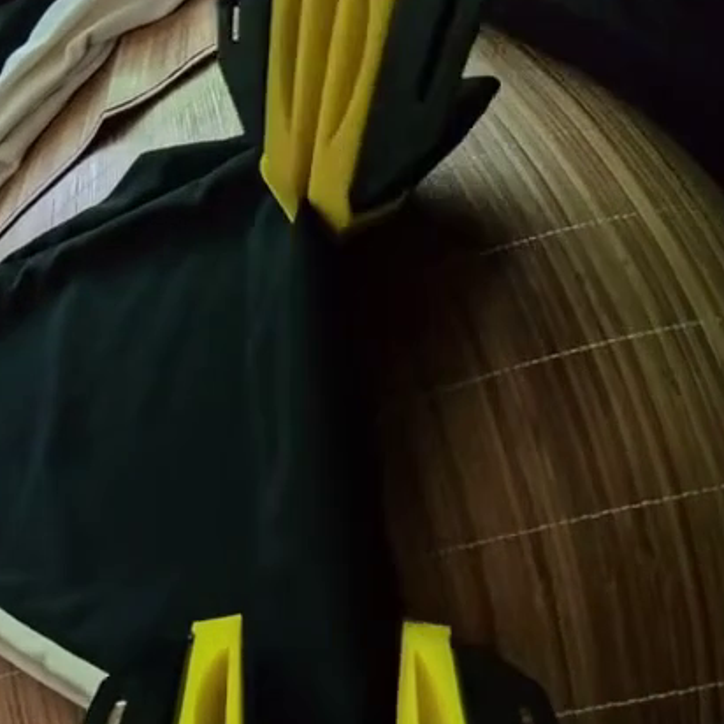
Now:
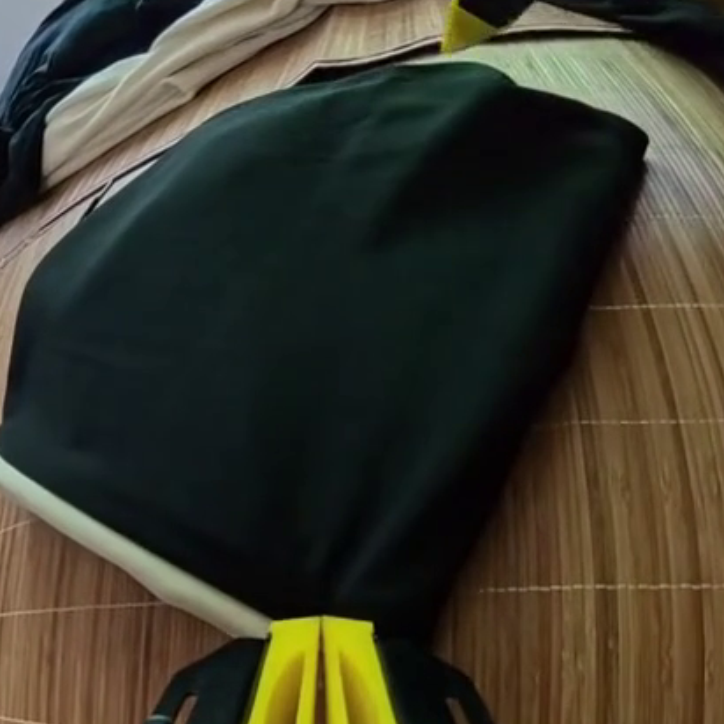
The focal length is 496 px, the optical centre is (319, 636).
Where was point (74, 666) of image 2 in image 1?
[37, 715]
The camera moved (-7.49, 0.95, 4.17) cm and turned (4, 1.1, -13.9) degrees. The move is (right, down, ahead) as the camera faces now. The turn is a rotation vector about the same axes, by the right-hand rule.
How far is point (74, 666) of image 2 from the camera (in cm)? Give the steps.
Match in image 1: (37, 715)
Lens distortion: too large to triangulate
Depth by eye: about 27.4 cm
